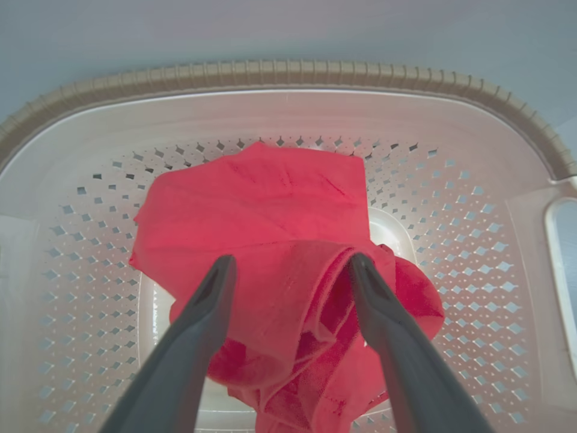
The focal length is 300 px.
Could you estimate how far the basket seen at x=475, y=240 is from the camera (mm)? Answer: 172 mm.
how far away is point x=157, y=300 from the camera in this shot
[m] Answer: 0.22 m.
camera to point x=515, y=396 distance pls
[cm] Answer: 14 cm.
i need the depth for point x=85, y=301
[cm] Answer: 18 cm.
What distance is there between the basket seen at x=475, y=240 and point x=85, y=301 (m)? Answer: 0.24 m.
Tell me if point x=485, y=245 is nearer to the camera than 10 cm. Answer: No.
